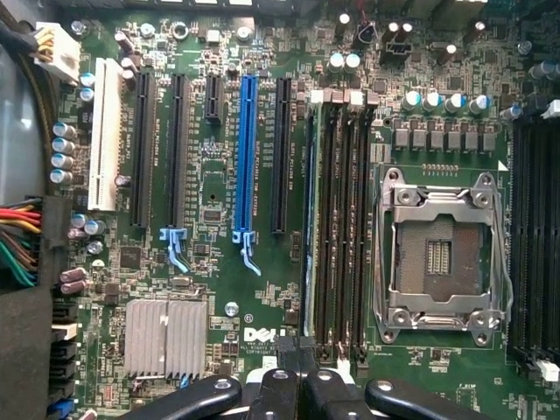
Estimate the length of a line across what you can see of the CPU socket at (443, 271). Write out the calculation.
True size ≈ 8.3 cm
Edges: (441, 329), (446, 187)
Size in pixels = √((446 - 441)² + (329 - 187)²) = 142 px
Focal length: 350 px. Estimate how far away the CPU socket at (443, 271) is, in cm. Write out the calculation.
Depth = focal length × true size / size in pixels = 350 × 8.3 / 142 = 20.5 cm
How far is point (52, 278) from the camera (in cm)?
19.0
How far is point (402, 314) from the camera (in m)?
0.20
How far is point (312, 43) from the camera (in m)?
0.21
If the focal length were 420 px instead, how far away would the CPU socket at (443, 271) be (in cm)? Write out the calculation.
Depth = focal length × true size / size in pixels = 420 × 8.3 / 142 = 24.5 cm
